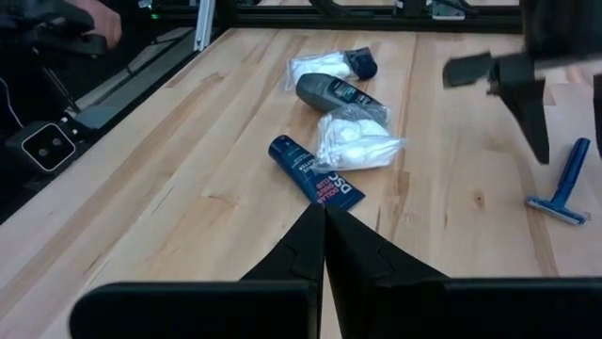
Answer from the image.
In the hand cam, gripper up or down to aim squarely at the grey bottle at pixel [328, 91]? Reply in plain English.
Pointing the TCP at the grey bottle at pixel [328, 91] means moving it in the image up.
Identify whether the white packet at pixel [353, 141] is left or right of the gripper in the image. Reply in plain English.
To line up with the white packet at pixel [353, 141], the gripper must shift right.
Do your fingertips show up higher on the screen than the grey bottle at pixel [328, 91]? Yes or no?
No.
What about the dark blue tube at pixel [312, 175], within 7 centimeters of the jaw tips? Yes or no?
no
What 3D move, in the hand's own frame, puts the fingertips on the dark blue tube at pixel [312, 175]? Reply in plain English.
The hand-frame displacement from the fingertips to the dark blue tube at pixel [312, 175] is 0.2 centimeters right, 5.3 centimeters down and 17.2 centimeters forward.
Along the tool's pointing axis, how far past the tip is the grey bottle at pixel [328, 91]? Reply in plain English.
In the gripper's forward direction, the gap from the tips to the grey bottle at pixel [328, 91] measures 27.0 centimeters.
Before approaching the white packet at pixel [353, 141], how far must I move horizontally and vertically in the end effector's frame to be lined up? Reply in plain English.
The sideways and vertical offset from the gripper's axis to the white packet at pixel [353, 141] is 4.1 centimeters right and 2.6 centimeters down.
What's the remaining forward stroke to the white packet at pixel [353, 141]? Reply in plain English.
The forward distance from the fingertips along the approach axis to the white packet at pixel [353, 141] is 19.2 centimeters.
